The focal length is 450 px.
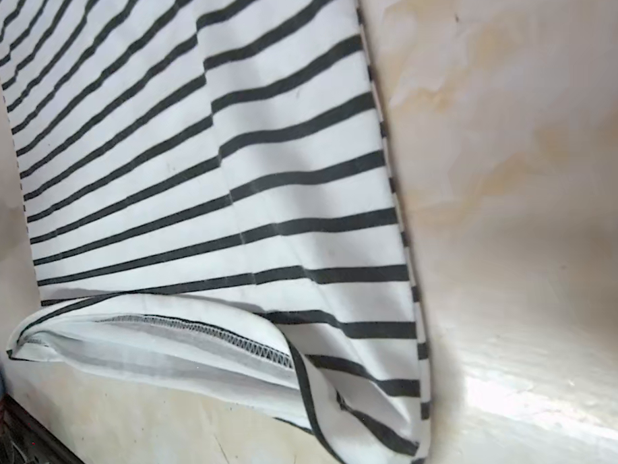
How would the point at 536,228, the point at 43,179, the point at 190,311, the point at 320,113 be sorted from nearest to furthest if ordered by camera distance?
1. the point at 536,228
2. the point at 320,113
3. the point at 190,311
4. the point at 43,179

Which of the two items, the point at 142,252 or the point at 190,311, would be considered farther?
the point at 142,252

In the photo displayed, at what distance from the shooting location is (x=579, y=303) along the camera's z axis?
0.395 feet

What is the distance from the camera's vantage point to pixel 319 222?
0.178 m

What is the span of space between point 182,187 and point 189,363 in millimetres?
94

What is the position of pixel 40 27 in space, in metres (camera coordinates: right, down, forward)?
(-0.199, -0.141, 0.348)

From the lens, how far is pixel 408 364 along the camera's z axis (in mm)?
154

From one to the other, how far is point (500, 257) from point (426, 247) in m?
0.025

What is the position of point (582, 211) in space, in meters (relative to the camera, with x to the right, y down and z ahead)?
(0.071, -0.005, 0.118)

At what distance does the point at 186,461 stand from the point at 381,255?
20.8 centimetres

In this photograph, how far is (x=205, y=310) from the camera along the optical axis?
0.239 metres

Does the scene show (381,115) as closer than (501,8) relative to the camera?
No

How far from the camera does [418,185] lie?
0.150m

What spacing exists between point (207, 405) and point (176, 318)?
0.050m

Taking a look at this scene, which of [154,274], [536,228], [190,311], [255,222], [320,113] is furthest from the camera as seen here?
[154,274]

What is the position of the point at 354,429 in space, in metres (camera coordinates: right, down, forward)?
(0.016, 0.064, 0.154)

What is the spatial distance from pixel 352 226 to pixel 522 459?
9.0 centimetres

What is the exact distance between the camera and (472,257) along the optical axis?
0.459 feet

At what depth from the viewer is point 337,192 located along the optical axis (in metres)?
0.172

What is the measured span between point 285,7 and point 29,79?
0.967 feet

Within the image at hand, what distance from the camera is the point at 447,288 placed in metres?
0.147

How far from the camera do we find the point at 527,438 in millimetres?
134

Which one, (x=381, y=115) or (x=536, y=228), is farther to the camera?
(x=381, y=115)
